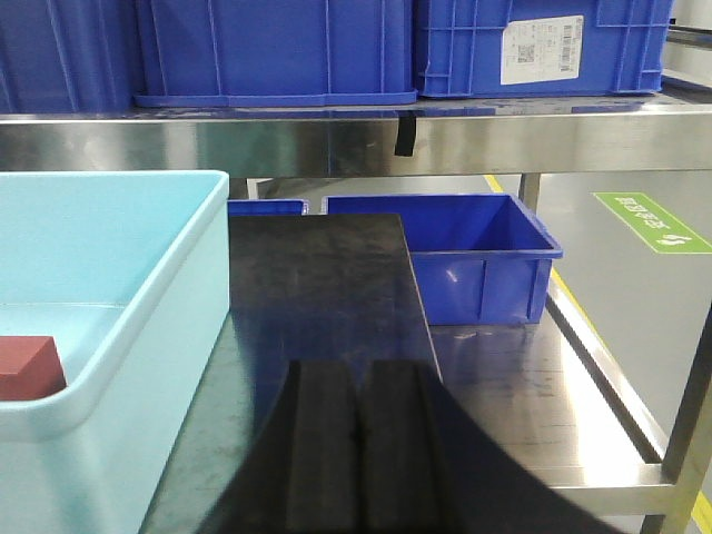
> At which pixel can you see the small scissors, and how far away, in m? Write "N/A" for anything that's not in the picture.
N/A
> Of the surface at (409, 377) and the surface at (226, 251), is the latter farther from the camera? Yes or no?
yes
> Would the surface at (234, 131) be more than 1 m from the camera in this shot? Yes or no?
no
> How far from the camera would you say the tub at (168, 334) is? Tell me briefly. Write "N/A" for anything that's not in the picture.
The distance between the lens and the tub at (168, 334) is 0.264 m.
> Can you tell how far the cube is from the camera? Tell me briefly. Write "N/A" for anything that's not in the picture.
Measured from the camera, the cube is 0.279 m away.
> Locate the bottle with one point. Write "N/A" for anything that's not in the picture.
N/A
